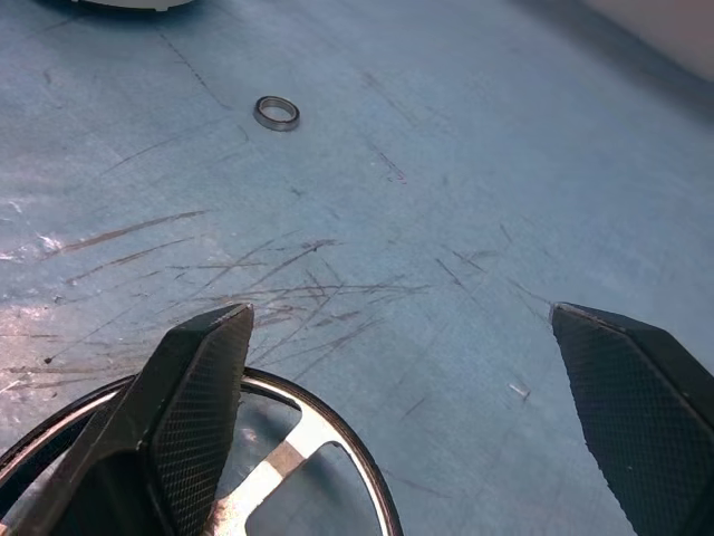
1. Say which is nearer to the lens: point column 70, row 468 or point column 364, row 376.
Point column 70, row 468.
2. Quick one: depth of point column 644, row 271 in cm? A rough figure will do.
22 cm.
3. please estimate depth for point column 365, row 338
Answer in cm. A rough figure will do.
14 cm.
4. Judging from the image, how far is point column 70, row 468 from point column 365, row 338 in cm? A rough figure will do.
10 cm.
5. depth of point column 431, row 517
Answer in cm. A rough figure will do.
12 cm.
6. Kindly provide the distance between point column 251, row 274 and point column 27, row 360. Answer in cm. A rough figure will do.
6 cm.
7. Can you estimate how far point column 644, row 271 is from point column 431, row 517 in cm? A rough figure will do.
17 cm.
8. For point column 251, row 274 and point column 27, row 360, which is farther from the camera?
Point column 251, row 274.
